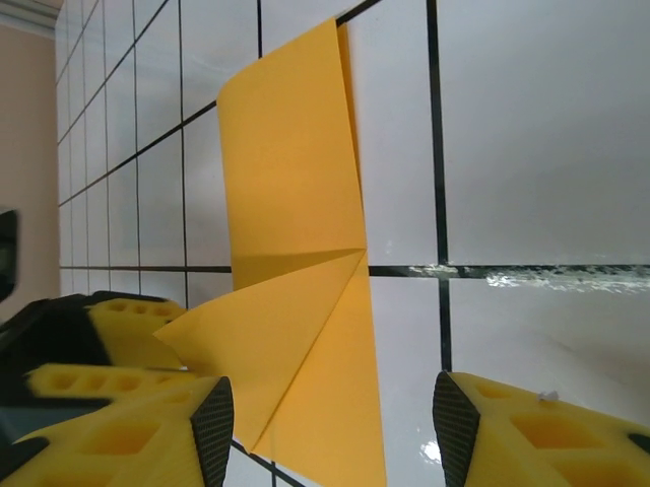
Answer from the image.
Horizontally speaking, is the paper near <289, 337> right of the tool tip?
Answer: nope
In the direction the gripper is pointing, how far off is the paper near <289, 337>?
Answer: 70 millimetres
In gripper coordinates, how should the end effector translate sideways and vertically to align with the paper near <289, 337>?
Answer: 17 millimetres to the left, 40 millimetres down
